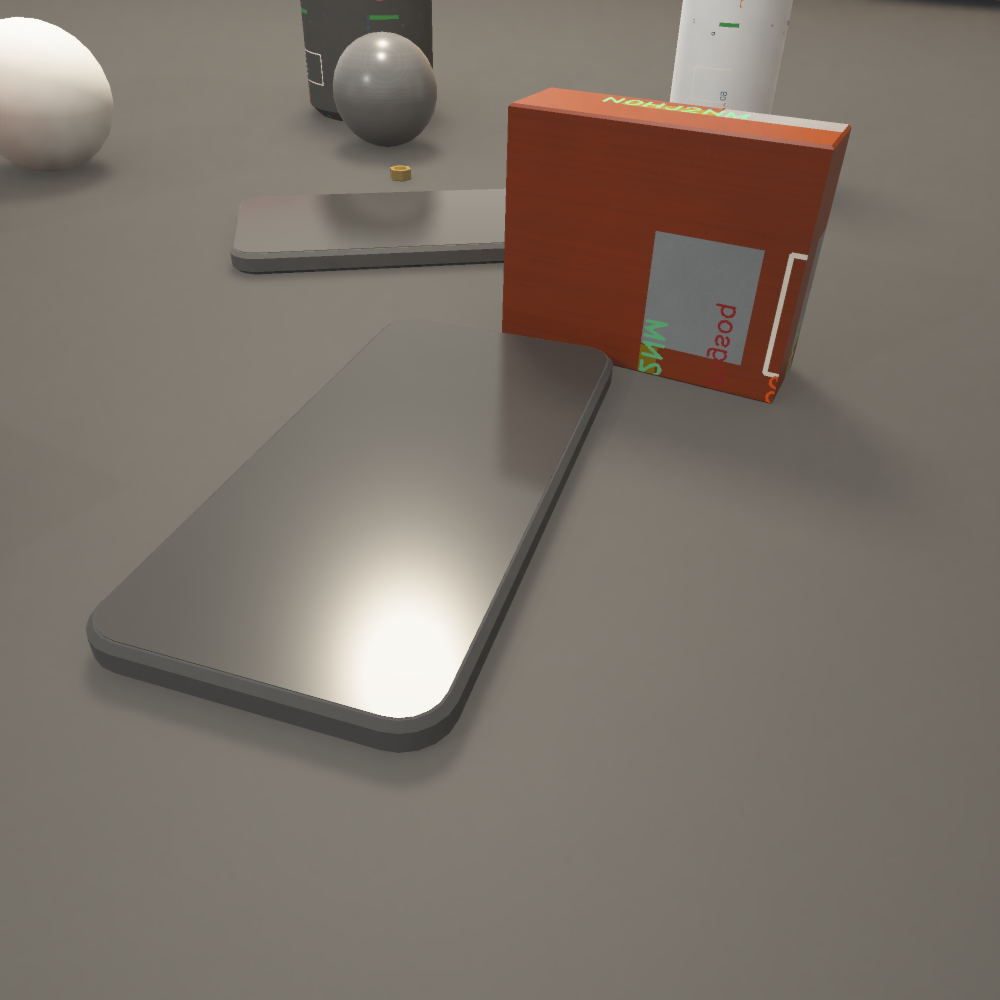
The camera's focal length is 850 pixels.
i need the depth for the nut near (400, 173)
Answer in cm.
42.4 cm
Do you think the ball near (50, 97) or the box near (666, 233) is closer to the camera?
The box
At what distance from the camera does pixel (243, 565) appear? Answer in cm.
17.4 cm
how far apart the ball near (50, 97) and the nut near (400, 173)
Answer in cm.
16.0 cm
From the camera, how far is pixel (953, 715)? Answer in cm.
15.7 cm
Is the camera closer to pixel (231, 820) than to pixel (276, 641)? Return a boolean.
True
